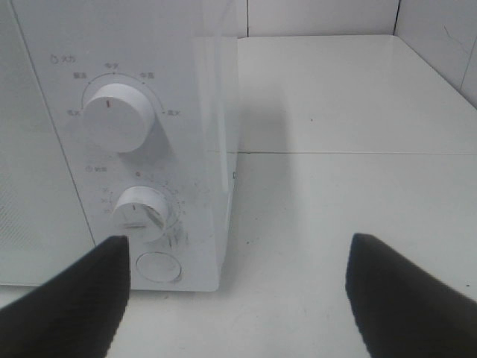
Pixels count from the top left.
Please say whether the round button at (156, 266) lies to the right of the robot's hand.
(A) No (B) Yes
(A)
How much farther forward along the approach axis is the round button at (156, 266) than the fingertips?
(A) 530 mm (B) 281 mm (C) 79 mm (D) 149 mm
(D)
